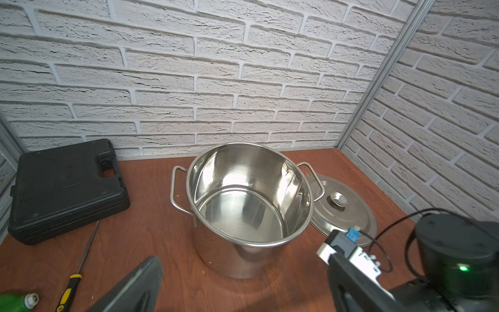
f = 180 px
(1) If we only count the gripper's forward direction, how far is the black-and-yellow handle from the fingertips?
A. 0.076 m
B. 0.037 m
C. 0.110 m
D. 0.053 m
Solution: C.
(2) Gripper-to-black-and-yellow handle alignment offset, please.
A. right 0.311 m, up 0.248 m
B. right 0.311 m, down 0.248 m
C. left 0.311 m, down 0.248 m
D. left 0.311 m, up 0.248 m
Solution: C.
